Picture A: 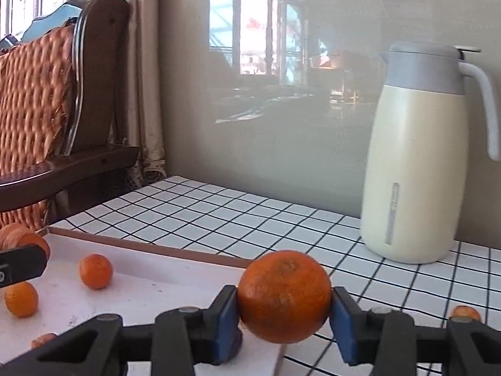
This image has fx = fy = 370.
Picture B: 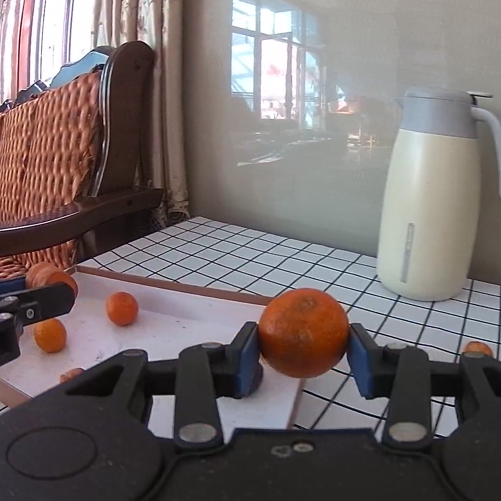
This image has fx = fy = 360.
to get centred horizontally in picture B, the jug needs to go left.
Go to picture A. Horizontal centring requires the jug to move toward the left.
